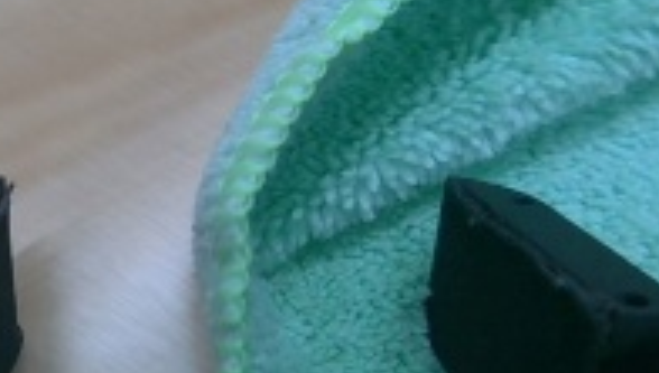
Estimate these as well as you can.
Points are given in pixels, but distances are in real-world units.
Point 21,371 and point 5,68 sit about 2 inches from each other.
Taking depth into account, point 640,31 and point 630,183 are 1 inch apart.
Looking through the camera, point 630,183 is about 5 inches away.
distance from point 28,337 to point 25,65 is roughly 2 inches
The picture puts point 25,65 at a depth of 5 inches.
